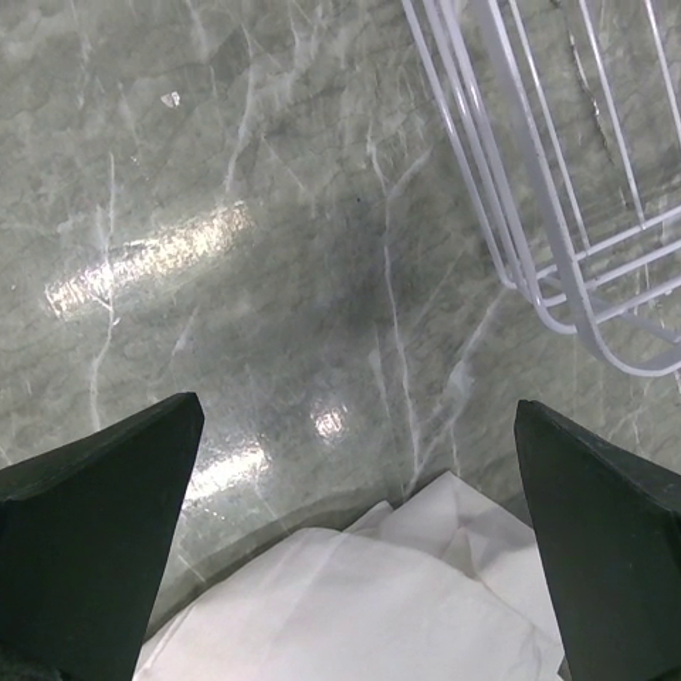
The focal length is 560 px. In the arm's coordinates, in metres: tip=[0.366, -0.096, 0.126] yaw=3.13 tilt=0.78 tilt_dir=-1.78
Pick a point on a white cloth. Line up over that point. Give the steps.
White cloth: pixel (429, 592)
Spot straight below the gripper: (321, 351)
Gap right in the picture ≈ 0.042 m
Gap up in the picture ≈ -0.100 m
Picture right, in the arm's axes = (cos(yaw), sin(yaw)) = (cos(3.13), sin(3.13)) = (-1.000, 0.012)
Picture up, in the arm's axes = (-sin(yaw), cos(yaw)) = (-0.012, -1.000)
Move = gap right · picture right + gap up · picture up = 0.042 · (-1.000, 0.012) + (-0.100) · (-0.012, -1.000) = (-0.041, 0.101) m
New position = tip + move = (0.366, -0.096) + (-0.041, 0.101) = (0.325, 0.005) m
Distance to move = √((-0.041)² + 0.101²) = 0.109 m
Lined up to begin with (within 0.02 m)? 0.109 ≥ 0.02, so no
